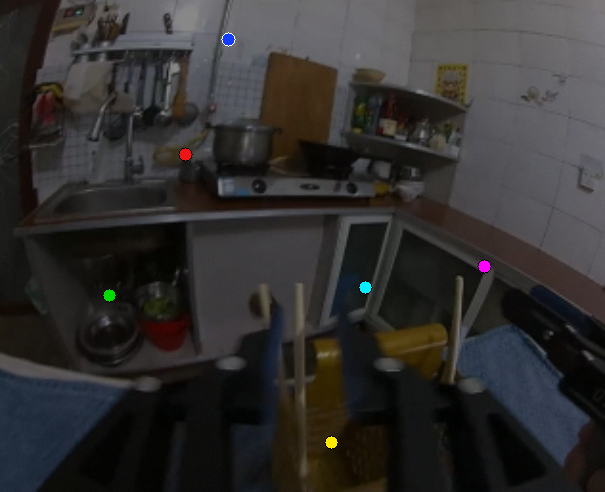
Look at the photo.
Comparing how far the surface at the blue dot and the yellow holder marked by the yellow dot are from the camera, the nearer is the yellow holder marked by the yellow dot.
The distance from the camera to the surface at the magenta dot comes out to 854mm.
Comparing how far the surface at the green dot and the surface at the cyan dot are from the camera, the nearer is the surface at the green dot.
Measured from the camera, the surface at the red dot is 1192mm away.
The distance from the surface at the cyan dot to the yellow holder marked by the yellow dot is 1216mm.
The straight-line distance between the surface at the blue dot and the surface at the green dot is 1364mm.
